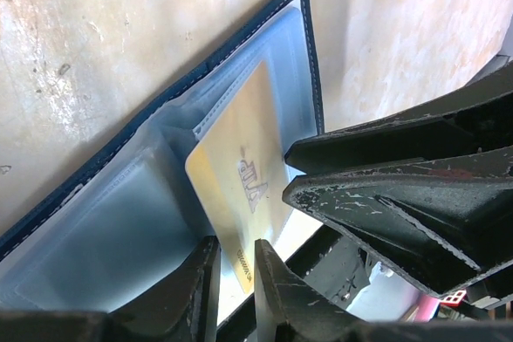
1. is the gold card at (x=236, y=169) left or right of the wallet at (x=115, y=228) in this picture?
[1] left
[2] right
2
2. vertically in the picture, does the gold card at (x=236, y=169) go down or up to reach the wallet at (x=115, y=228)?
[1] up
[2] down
2
